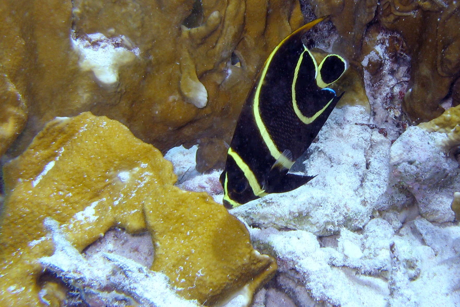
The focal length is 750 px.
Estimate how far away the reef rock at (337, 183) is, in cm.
46.2
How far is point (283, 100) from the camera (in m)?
0.388
